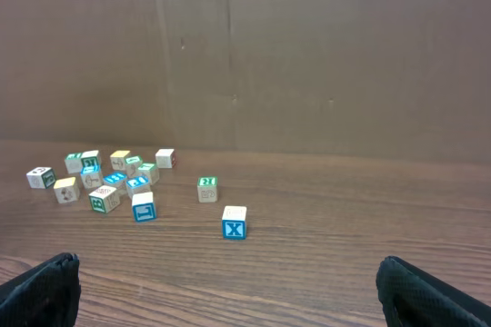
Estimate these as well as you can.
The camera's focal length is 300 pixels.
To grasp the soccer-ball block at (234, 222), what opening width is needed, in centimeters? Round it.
3

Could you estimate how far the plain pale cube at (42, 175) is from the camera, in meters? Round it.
0.52

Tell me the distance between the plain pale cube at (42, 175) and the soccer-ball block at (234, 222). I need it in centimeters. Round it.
38

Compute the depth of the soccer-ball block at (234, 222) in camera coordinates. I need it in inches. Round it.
15

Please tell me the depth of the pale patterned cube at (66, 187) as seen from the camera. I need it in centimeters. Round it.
48

